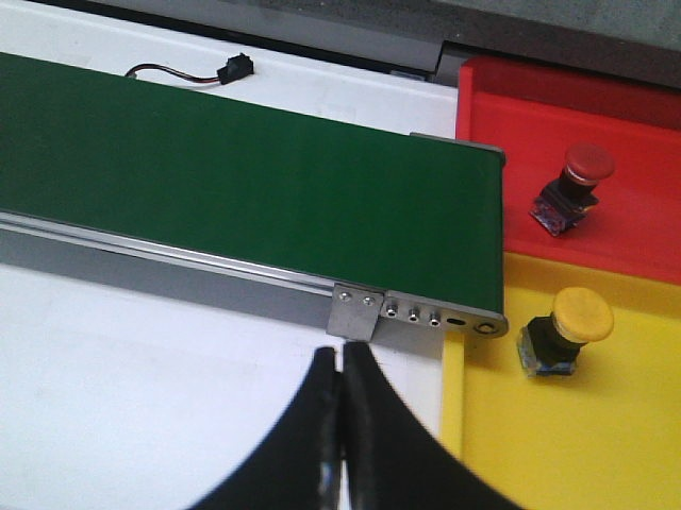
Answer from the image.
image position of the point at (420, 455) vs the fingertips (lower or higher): Lower.
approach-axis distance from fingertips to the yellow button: 19.6 cm.
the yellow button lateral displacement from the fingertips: Right 14.9 cm.
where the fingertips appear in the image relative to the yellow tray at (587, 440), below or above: Above.
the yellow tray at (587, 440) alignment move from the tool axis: Right 16.5 cm / down 17.9 cm.
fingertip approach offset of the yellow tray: 19.0 cm.
